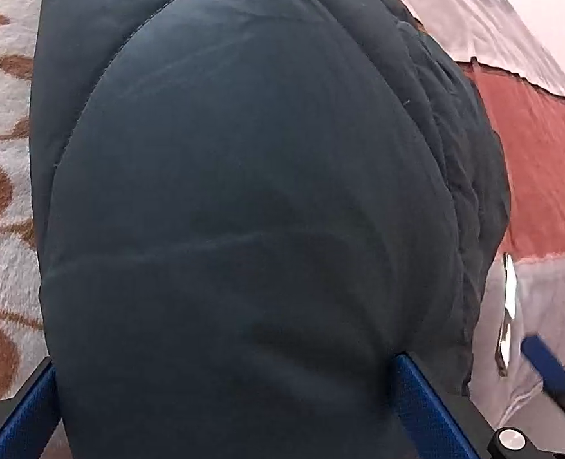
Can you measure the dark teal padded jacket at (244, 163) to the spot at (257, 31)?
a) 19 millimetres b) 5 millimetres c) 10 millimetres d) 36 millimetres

d

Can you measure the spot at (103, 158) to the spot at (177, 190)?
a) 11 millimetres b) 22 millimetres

b

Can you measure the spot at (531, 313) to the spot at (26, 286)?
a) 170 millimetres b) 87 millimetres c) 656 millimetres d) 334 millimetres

c

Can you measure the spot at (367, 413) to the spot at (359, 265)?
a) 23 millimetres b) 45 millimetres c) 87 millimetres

b

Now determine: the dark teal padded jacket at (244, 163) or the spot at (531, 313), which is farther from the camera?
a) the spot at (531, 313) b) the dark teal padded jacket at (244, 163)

a

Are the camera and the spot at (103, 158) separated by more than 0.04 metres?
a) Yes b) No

a

